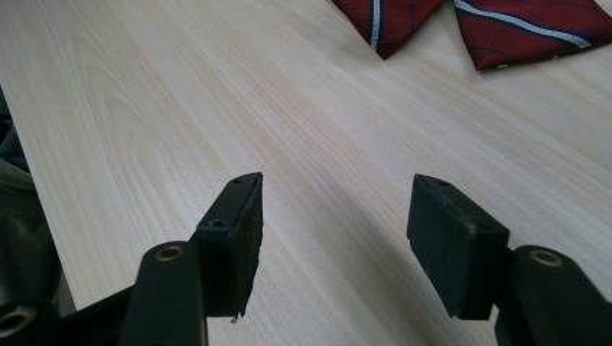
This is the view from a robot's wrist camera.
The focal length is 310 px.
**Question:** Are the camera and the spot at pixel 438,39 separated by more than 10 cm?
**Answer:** Yep

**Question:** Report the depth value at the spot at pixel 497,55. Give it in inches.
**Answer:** 5.8

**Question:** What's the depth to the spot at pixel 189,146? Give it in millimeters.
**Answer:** 180

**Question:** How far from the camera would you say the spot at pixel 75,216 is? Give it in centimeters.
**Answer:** 18.2

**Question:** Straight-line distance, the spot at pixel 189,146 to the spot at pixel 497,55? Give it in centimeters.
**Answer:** 16.6

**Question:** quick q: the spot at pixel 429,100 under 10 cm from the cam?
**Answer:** Nope

